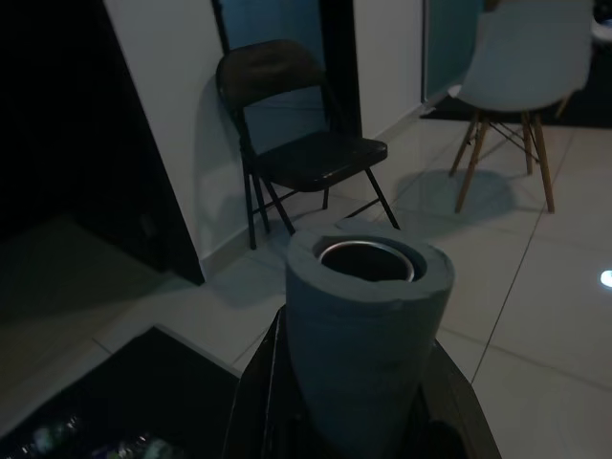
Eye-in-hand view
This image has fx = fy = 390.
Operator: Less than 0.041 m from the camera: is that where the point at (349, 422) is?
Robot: No.
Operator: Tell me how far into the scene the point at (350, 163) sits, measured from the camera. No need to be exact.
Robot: 1.1 m.
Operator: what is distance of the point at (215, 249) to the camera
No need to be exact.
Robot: 1.4 m.
